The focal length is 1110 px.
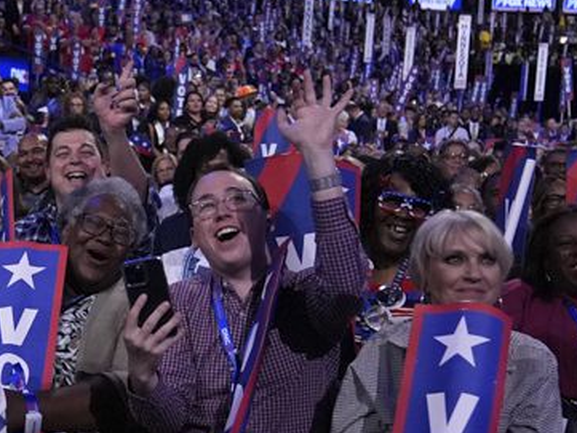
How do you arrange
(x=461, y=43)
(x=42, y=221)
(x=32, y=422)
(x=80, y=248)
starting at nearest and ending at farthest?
1. (x=32, y=422)
2. (x=80, y=248)
3. (x=42, y=221)
4. (x=461, y=43)

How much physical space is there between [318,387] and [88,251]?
2.98 ft

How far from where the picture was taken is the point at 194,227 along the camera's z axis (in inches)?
137

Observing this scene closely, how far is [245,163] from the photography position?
5.80 meters

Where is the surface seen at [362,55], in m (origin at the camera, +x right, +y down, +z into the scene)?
(2.45, -5.57, 40.01)

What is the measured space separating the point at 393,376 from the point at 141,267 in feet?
2.71

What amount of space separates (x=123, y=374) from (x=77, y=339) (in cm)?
23

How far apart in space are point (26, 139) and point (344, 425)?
378 centimetres

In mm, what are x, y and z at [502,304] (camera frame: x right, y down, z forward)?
(729, 309, 4011)

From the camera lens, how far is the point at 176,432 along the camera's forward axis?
3237 mm

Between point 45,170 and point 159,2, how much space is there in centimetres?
2621

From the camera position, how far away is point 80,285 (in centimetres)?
369

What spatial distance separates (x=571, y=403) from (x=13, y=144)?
7672 mm

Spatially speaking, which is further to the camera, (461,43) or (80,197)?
(461,43)

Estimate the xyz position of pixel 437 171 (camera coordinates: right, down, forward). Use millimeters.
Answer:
(629, -189, 5013)

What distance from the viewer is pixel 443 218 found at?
11.1ft

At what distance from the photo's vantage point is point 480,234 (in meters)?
3.30

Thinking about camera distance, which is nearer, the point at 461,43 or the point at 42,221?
the point at 42,221

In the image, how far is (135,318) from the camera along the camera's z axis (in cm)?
293

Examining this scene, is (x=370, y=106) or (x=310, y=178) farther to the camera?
(x=370, y=106)

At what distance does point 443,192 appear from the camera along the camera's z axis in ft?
16.7

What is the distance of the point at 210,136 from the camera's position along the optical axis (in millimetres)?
5741

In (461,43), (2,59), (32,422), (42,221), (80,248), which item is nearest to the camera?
(32,422)
